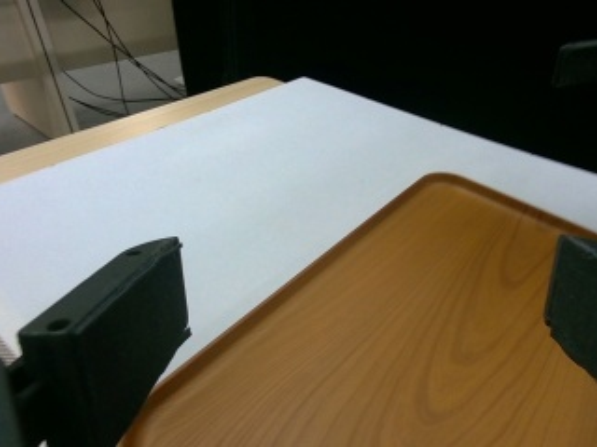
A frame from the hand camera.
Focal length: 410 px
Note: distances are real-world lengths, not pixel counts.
Length of the straight line joining the point at (25, 135) and the point at (15, 27)? Round it.
Answer: The segment joining the point at (25, 135) and the point at (15, 27) has a length of 50 centimeters.
Length of the straight line joining the point at (219, 293) and the point at (525, 382)? Round it.
Answer: The segment joining the point at (219, 293) and the point at (525, 382) has a length of 22 centimeters.
Length of the straight line joining the point at (368, 272) and the point at (174, 136)? Round it.
Answer: The segment joining the point at (368, 272) and the point at (174, 136) has a length of 31 centimeters.
Give me the depth of the point at (368, 272). Round it.
Answer: From where the picture was taken, the point at (368, 272) is about 32 centimeters away.
